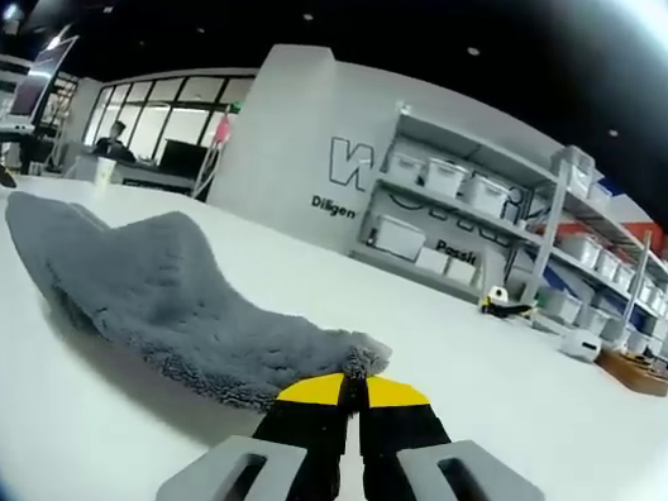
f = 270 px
**Question:** Need the closer of the spot at (499, 171) and the white tabletop seen at (533, 406) to the camera.
**Answer:** white tabletop seen at (533, 406)

**Question:** Can you tell me which is farther away, the spot at (156, 142) or the spot at (442, 113)?
**Answer:** spot at (156, 142)

**Question:** Answer this for the image: the spot at (543, 219) closer to the camera than the spot at (496, 376)? Write 1 for yes and 0 for no.
**Answer:** 0

**Question:** How far from the camera would you say the spot at (519, 272) is (feet)? A rough figure will do. Digits only.
**Answer:** 7

**Question:** Now find how far the spot at (442, 113) is from the spot at (156, 142). Report lengths in feet. A rough figure will do. Digits only.
**Answer:** 14

**Question:** What's the distance to the spot at (141, 144) from the camera position (feet)? A rough figure will do. Digits only.
**Answer:** 12

